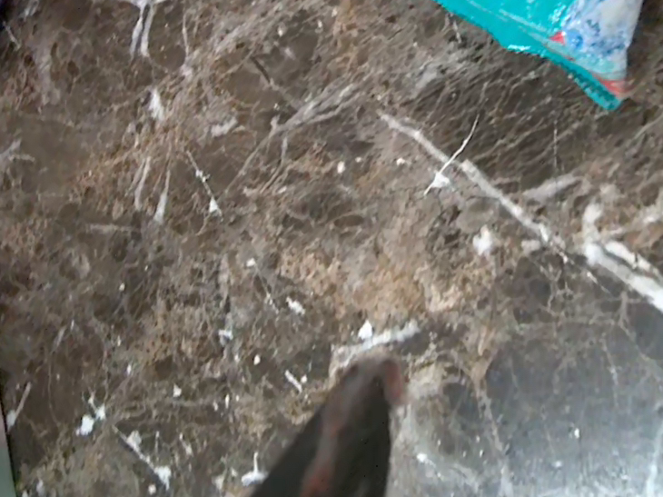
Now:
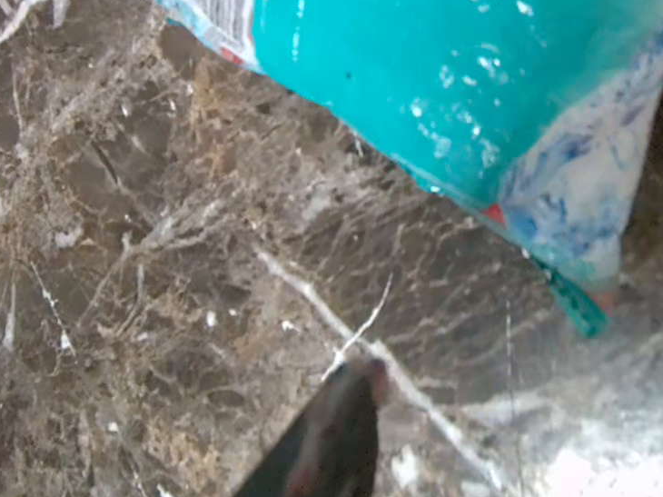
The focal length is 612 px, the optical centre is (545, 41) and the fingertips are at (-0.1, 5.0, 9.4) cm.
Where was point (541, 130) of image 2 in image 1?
out of view
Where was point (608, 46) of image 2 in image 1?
out of view
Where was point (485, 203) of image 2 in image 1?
[553, 30]
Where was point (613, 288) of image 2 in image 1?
[621, 91]
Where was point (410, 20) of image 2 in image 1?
out of view
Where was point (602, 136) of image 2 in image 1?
out of view
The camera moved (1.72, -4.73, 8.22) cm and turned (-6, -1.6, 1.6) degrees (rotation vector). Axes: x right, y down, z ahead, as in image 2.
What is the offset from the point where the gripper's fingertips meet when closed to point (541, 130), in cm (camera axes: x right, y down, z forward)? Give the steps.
Match in image 1: out of view, so can't triangulate
Depth ≈ 9.4 cm
Right of the camera = (x − centre x) × depth ÷ focal length = (541 − 545) × 9.4 ÷ 612 = -0.1 cm
Down from the camera = (y − centre y) × depth ÷ focal length = (130 − 41) × 9.4 ÷ 612 = 1.4 cm
Offset = (right, down, depth) − fingertips = (-0.1, 1.4, 9.4) − (-0.1, 5.0, 9.4) = (0.0, -3.6, 0.0) cm
Between the fingers? no
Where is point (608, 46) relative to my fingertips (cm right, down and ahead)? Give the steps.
Match in image 1: out of view, so can't triangulate
Depth ≈ 9.1 cm
Right of the camera = (x − centre x) × depth ÷ focal length = (608 − 545) × 9.1 ÷ 612 = 0.9 cm
Down from the camera = (y − centre y) × depth ÷ focal length = (46 − 41) × 9.1 ÷ 612 = 0.1 cm
Offset = (right, down, depth) − fingertips = (0.9, 0.1, 9.1) − (-0.1, 5.0, 9.4) = (1.0, -4.9, -0.3) cm
Between the fingers? no
